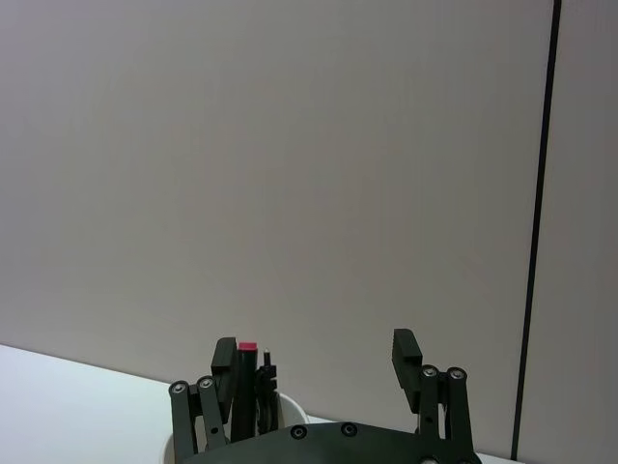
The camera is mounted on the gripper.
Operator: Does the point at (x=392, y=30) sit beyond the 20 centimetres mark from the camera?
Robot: yep
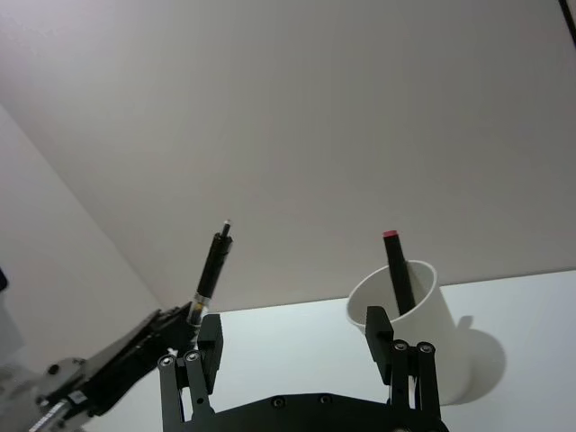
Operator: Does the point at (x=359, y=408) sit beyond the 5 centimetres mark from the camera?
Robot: yep
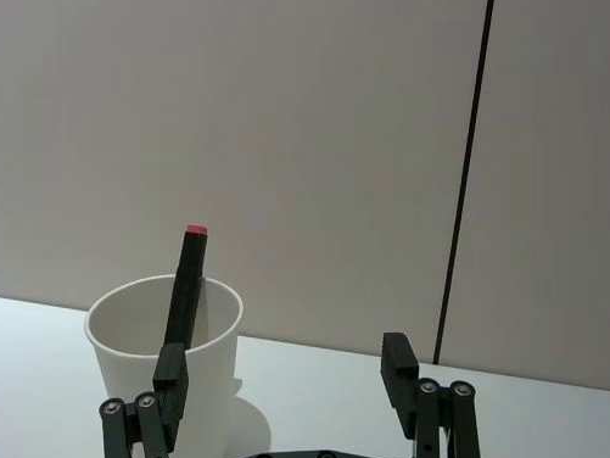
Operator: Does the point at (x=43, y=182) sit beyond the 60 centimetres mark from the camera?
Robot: nope
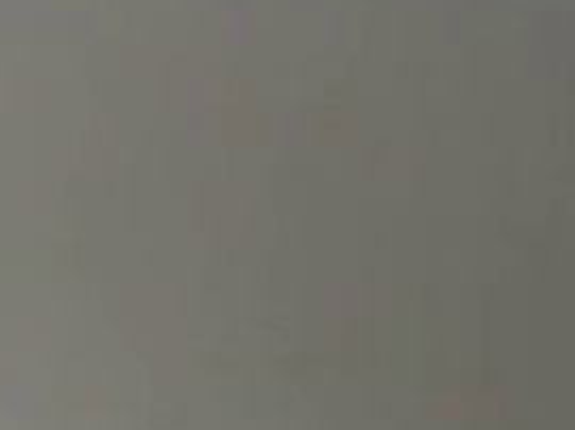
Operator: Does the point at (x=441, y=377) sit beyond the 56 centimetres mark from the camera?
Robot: nope
